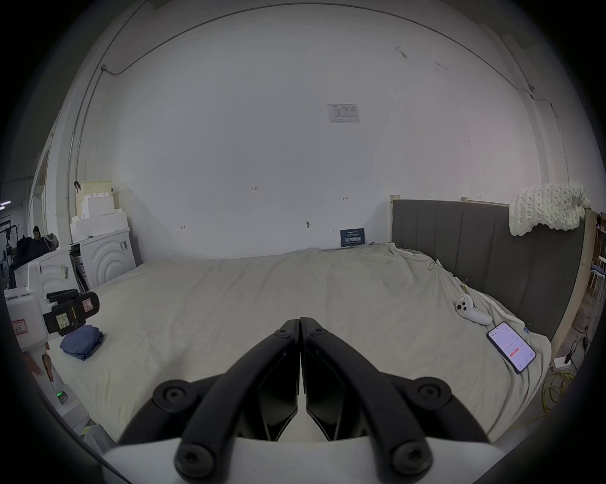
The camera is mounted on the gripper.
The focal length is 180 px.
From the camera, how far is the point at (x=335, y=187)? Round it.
117 cm.
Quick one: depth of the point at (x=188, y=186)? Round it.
114 cm.
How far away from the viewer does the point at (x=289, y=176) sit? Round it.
115 cm.
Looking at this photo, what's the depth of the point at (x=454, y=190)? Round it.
116 cm.
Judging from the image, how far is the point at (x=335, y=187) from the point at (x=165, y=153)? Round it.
140 cm.
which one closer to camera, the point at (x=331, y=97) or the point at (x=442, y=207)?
The point at (x=442, y=207).
